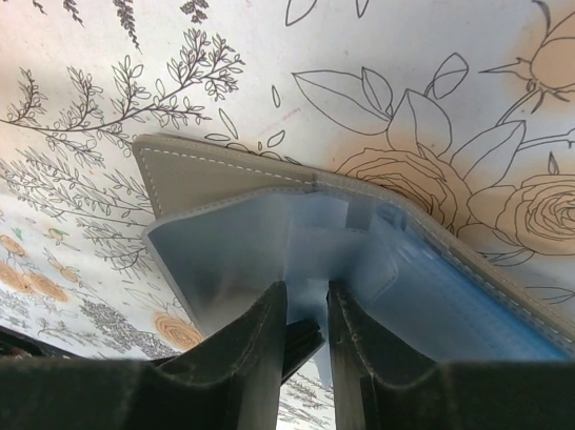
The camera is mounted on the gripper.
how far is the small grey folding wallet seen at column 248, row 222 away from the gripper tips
Approximately 3.3 cm.
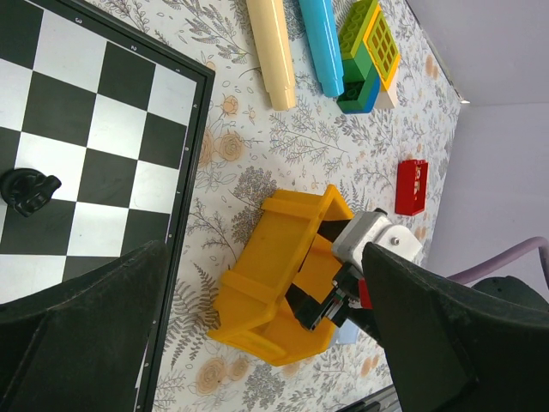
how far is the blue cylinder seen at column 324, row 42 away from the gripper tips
Approximately 30.6 cm.
